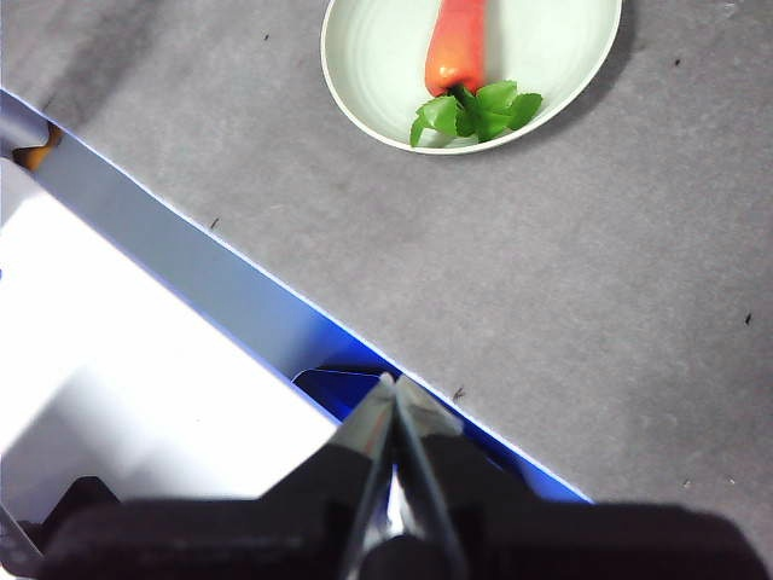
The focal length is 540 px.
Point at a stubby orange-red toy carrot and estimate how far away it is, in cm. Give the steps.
Location: (457, 45)
Edge pixels: (429, 48), (483, 48)
Apparent span = 483 - 429 = 54 px
Physical span ~ 3.4 cm
Distance = focal length * physical span / apparent span = 540 * 3.4 / 54 = 34.0 cm
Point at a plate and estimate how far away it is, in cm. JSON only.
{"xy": [548, 45], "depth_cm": 36.5}
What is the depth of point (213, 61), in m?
0.442
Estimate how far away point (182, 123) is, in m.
0.433
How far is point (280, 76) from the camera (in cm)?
42.1
